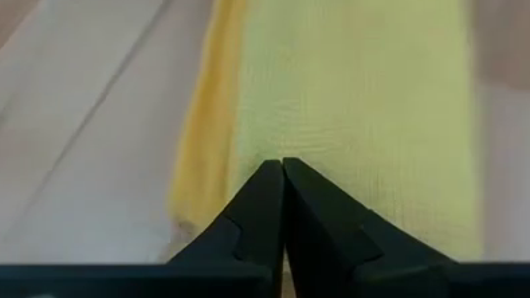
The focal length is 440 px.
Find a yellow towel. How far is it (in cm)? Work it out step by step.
Position in the image: (340, 71)
Edge pixels: (204, 57), (470, 57)
Apparent size = 470 - 204 = 266 px
Physical size ≈ 8.8 cm
Depth = focal length * physical size / apparent size = 440 * 8.8 / 266 = 14.6 cm
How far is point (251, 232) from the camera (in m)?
0.067
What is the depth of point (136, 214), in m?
0.131
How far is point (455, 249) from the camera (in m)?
0.113
